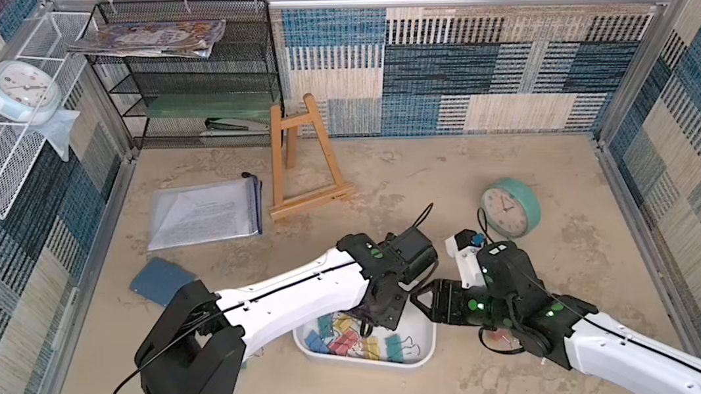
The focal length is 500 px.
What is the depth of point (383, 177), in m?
1.161
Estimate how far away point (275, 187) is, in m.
1.025
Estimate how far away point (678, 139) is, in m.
1.000
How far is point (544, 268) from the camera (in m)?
1.001
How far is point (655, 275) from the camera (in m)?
1.011
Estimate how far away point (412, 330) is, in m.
0.908
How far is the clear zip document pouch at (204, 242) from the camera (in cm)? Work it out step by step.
Edges: (148, 249), (260, 234)
Real size ≈ 23.2 cm
Apparent size = √((260 − 148)² + (249 − 234)²) = 113 px
Depth = focal length × real size ÷ apparent size = 500 × 23.2 ÷ 113 = 102.7 cm
